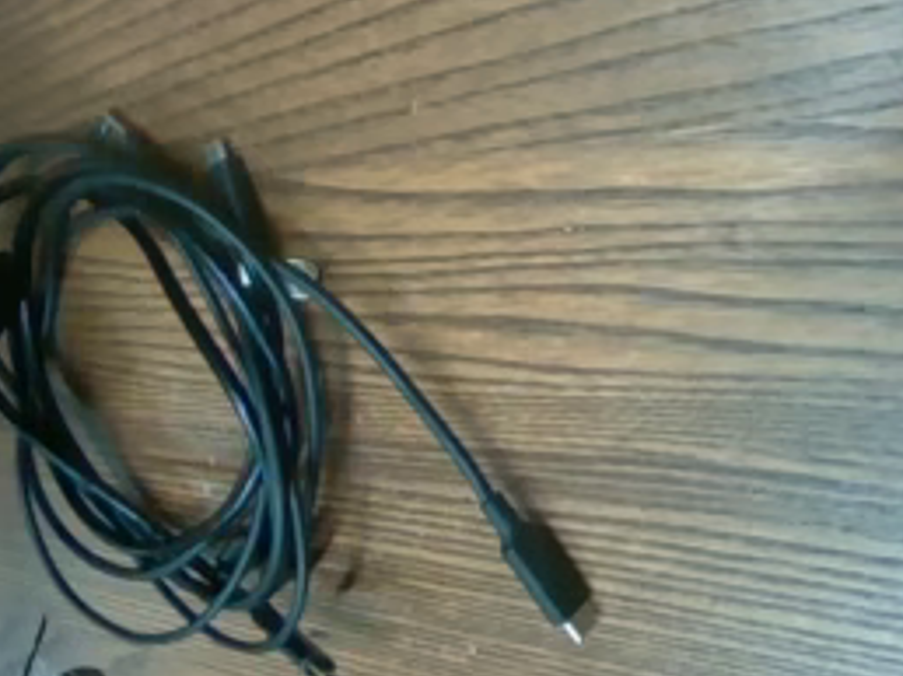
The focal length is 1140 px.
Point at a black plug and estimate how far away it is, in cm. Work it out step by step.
Position in the image: (537, 555)
Opposite edges: (493, 494), (588, 628)
Size in the image = sqrt((588 - 493)**2 + (628 - 494)**2) = 164 px
Real size ~ 4.1 cm
Distance = focal length * real size / size in the image = 1140 * 4.1 / 164 = 28.5 cm
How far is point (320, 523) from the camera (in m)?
0.330
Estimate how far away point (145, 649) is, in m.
0.403
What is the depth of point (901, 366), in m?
0.220
